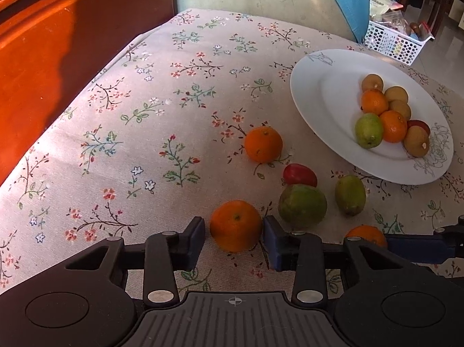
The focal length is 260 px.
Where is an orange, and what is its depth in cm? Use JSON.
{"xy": [236, 226], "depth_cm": 14.5}
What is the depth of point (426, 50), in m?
1.25
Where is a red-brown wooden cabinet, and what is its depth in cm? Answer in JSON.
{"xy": [65, 62], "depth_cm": 22.7}
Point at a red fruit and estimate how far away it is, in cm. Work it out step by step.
Location: (299, 175)
Endpoints: (282, 173), (316, 176)
Apparent size = sqrt((316 - 282)^2 + (176 - 173)^2) = 34 px
Physical size ≈ 2.6 cm
Distance = focal length * physical size / apparent size = 260 * 2.6 / 34 = 19.9 cm
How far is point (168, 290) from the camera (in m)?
0.06
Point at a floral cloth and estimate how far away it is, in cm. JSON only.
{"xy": [154, 130], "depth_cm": 22.6}
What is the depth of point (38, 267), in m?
0.14
